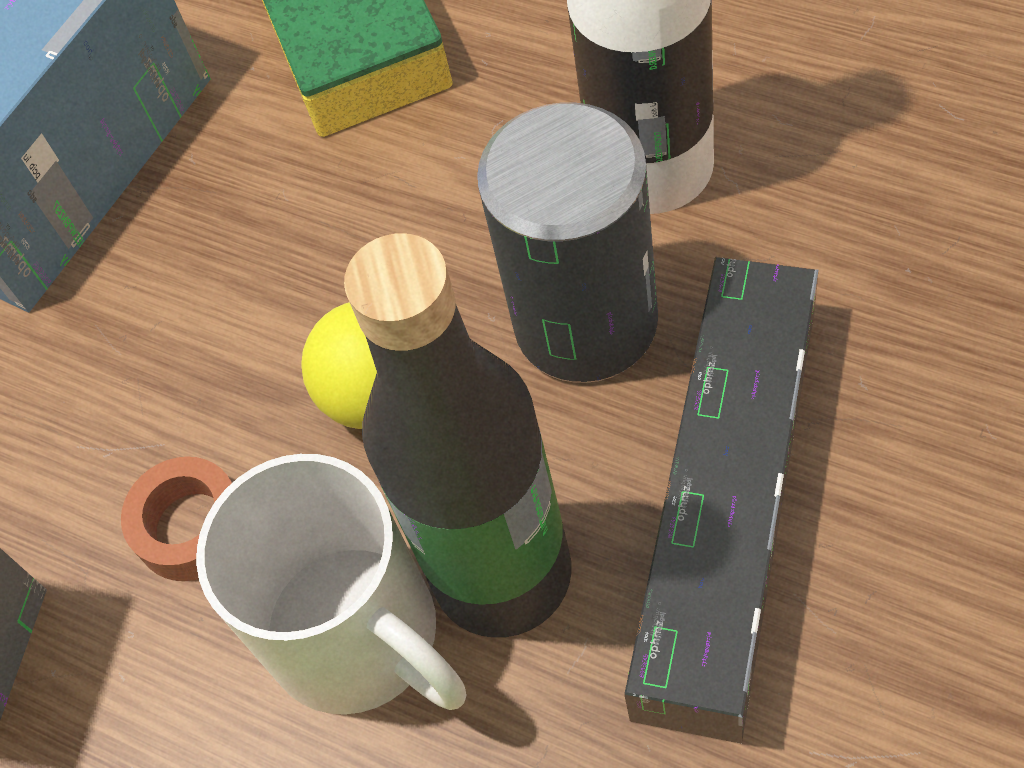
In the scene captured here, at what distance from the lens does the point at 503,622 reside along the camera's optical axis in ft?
1.979

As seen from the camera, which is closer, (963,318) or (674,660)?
(674,660)

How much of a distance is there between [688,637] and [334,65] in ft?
1.100

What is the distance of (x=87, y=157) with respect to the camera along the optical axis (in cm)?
72.1

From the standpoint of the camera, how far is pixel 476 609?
0.591m

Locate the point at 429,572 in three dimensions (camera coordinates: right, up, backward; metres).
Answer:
(-0.032, -0.073, -0.576)

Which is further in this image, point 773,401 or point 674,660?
point 773,401

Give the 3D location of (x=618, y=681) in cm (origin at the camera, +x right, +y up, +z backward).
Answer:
(4.3, -12.0, -60.4)

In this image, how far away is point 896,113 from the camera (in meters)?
0.720

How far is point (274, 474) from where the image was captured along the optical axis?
57.0 cm

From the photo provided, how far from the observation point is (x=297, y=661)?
0.552 metres

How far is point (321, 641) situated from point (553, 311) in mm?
169

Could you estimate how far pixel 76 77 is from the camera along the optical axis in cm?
69.2

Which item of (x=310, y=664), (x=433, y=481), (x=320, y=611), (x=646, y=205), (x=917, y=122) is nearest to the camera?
(x=433, y=481)

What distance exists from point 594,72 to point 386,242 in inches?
8.92

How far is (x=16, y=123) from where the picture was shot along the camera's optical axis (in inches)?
26.34

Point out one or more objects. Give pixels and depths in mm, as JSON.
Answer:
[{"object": "box", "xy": [723, 503], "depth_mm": 594}, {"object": "bottle", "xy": [456, 446], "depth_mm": 483}]

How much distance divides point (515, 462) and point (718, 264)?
0.188 metres
